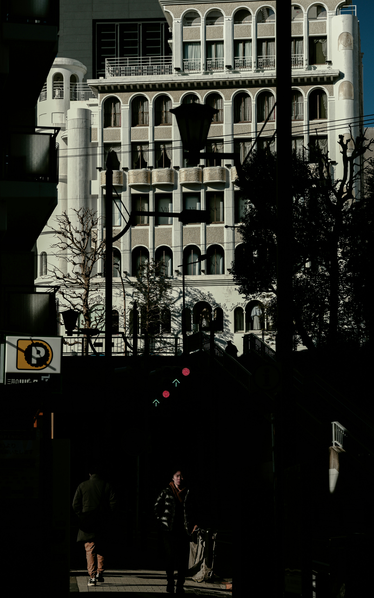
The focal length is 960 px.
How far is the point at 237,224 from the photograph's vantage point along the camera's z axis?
214 feet

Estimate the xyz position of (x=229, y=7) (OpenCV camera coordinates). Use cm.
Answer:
(296, -2050, 6673)

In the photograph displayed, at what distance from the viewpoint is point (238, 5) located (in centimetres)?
6667

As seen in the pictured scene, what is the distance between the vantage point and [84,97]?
7719 centimetres

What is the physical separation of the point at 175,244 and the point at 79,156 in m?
10.1

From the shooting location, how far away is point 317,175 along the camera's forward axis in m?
44.1

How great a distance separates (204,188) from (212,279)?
678 centimetres

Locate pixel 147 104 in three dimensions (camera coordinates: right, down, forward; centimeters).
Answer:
(-274, -1355, 6631)

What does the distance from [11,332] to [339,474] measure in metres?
11.8

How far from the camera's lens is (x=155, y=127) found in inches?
2604

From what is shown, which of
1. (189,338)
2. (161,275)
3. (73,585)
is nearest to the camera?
(73,585)

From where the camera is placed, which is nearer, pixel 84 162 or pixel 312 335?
pixel 312 335

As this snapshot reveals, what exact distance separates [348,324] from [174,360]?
11.1 m

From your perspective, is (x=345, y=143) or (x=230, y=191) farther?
(x=230, y=191)

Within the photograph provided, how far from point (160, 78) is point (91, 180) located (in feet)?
28.5

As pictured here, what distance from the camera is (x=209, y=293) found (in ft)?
208

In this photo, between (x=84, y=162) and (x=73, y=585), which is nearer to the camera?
(x=73, y=585)

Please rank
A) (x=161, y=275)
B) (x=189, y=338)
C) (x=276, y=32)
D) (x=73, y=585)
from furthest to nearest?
1. (x=161, y=275)
2. (x=189, y=338)
3. (x=73, y=585)
4. (x=276, y=32)

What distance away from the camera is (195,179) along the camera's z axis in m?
65.6

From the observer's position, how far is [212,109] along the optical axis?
35.2 feet

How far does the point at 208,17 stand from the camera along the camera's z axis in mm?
68611

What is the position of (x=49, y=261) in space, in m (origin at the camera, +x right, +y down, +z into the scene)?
(-10.00, -2.69, 69.40)

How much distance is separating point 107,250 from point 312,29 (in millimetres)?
49424
